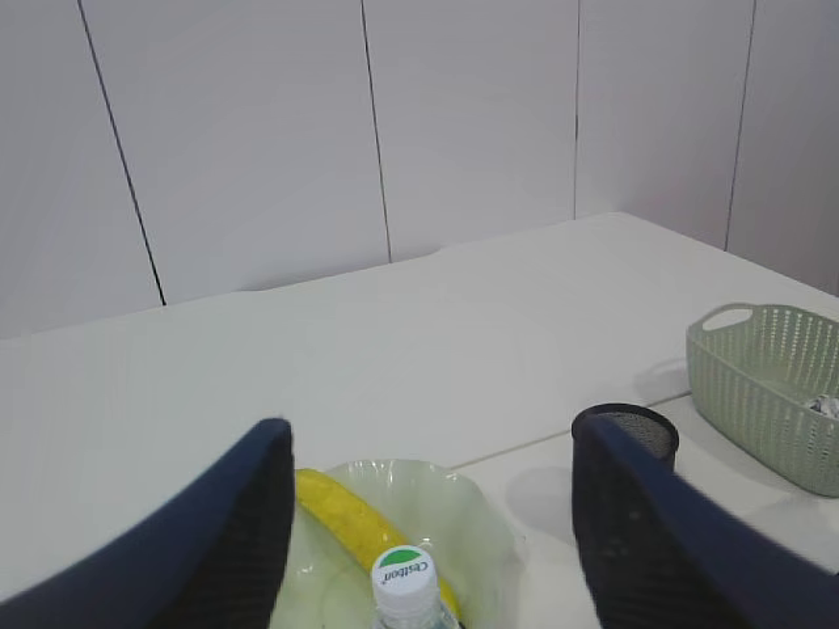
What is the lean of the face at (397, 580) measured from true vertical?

approx. 82°

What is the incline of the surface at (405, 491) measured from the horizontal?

approx. 39°

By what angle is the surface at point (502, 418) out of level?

approx. 0°

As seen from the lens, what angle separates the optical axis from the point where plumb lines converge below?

approx. 63°

